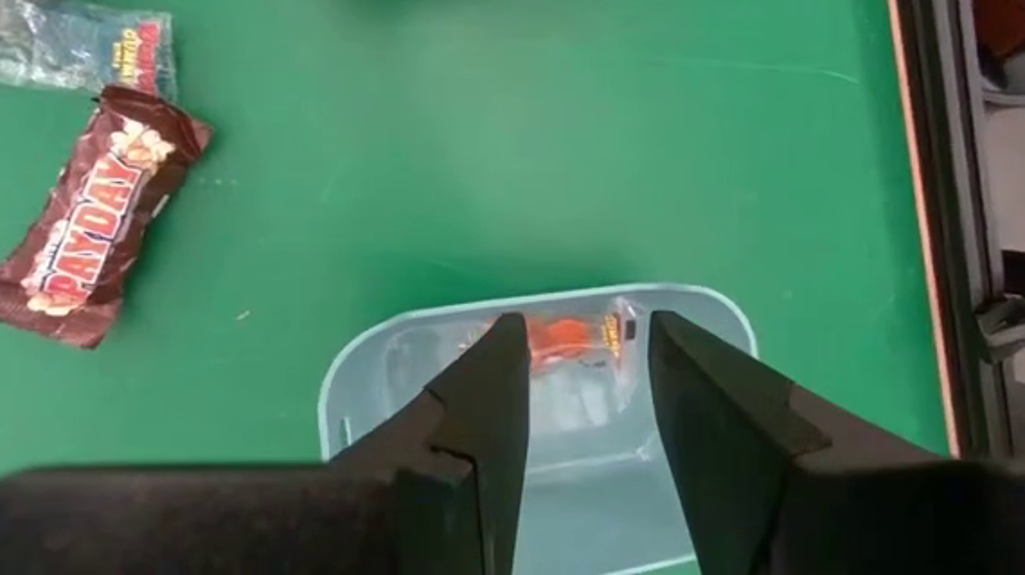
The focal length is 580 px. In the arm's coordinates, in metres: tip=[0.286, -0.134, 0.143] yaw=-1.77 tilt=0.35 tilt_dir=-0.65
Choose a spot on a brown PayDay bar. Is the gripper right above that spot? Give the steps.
Brown PayDay bar: pixel (49, 293)
Going straight down, the gripper lands at: (498, 279)
Error right in the picture: about -0.164 m
Error up in the picture: about 0.000 m
Picture right, in the arm's axes = (cos(yaw), sin(yaw)) = (cos(-1.77), sin(-1.77)) = (-0.198, -0.980)
Picture up, in the arm's axes = (-sin(yaw), cos(yaw)) = (0.980, -0.198)
Move = error right * picture right + error up * picture up = -0.164 * (-0.198, -0.980) + 0.000 * (0.980, -0.198) = (0.032, 0.161) m
Target = tip + move = (0.286, -0.134) + (0.032, 0.161) = (0.318, 0.027) m
Distance to move = sqrt(0.032^2 + 0.161^2) = 0.164 m
Lined up (within 0.02 m)? 0.164 >= 0.02, so no
